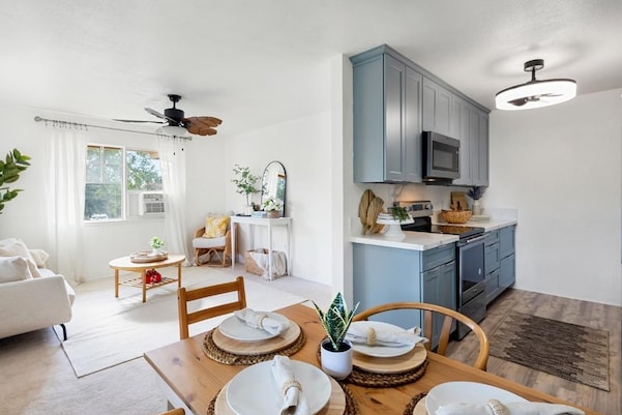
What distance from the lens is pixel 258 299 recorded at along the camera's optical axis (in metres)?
3.84

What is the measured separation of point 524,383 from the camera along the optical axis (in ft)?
7.14

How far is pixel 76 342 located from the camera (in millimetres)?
2733

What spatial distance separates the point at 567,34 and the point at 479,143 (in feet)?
6.46

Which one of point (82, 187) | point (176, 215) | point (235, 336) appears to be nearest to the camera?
point (235, 336)

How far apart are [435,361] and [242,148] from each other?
550 centimetres

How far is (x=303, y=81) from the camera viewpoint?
328cm

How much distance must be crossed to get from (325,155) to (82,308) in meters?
3.57

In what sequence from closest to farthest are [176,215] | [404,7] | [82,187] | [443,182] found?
[404,7], [443,182], [82,187], [176,215]

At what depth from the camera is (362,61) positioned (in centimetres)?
266

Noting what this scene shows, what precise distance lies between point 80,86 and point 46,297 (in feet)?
7.29

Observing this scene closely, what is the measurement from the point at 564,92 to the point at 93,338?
15.3 ft

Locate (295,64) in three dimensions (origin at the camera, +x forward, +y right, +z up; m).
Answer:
(2.85, -0.14, 1.32)

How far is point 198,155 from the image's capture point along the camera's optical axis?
19.5ft

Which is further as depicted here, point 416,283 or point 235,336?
point 416,283

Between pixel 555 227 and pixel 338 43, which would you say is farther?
pixel 555 227

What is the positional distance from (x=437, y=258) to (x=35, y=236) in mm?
5165

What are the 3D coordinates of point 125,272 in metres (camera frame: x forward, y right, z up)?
(5.04, -3.04, -1.06)

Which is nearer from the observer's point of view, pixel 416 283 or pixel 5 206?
pixel 416 283

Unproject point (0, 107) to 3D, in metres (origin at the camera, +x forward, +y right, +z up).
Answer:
(4.02, -4.09, 1.32)

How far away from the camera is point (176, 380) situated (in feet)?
3.10

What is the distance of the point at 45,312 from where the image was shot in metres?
2.62

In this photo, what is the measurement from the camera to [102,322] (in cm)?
316
